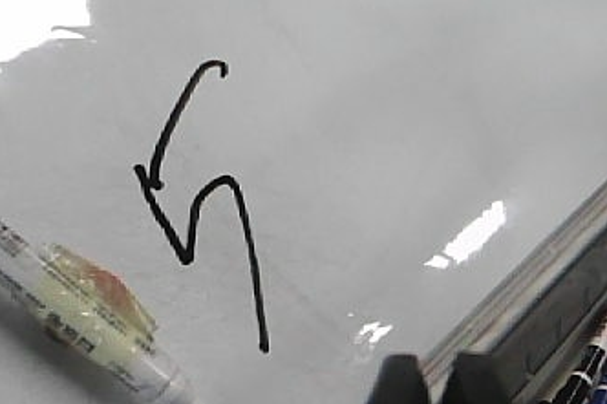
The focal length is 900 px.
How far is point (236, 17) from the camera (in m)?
0.407
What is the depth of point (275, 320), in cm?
35.8
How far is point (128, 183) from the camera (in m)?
0.347
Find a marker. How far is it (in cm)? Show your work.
Location: (81, 304)
Endpoints: (45, 329), (92, 263)
Span in the image = √((92 − 45)² + (329 − 263)²) = 81 px
Actual span ≈ 2.9 cm
Distance = focal length × actual span ÷ span in the image = 900 × 2.9 ÷ 81 = 32.2 cm
